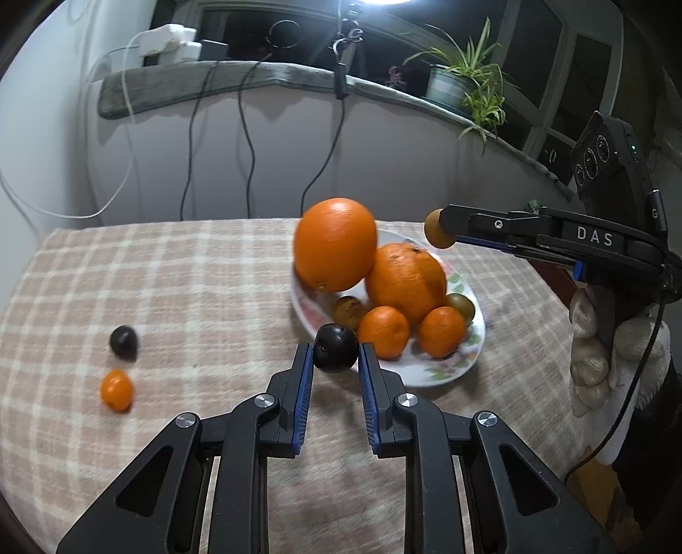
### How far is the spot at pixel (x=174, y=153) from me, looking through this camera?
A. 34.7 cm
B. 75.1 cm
A.

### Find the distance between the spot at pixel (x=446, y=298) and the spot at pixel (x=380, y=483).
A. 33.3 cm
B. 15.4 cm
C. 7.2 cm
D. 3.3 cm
B.

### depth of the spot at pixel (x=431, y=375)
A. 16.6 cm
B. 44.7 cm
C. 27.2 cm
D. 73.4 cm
A.

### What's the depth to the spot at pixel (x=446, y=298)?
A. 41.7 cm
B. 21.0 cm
B.

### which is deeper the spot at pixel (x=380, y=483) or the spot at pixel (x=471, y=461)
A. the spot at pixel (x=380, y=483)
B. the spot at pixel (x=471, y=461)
A.

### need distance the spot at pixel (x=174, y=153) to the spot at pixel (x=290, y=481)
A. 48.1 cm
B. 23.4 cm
A.

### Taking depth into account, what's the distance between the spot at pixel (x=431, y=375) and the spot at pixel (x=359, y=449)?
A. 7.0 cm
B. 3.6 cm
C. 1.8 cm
A.

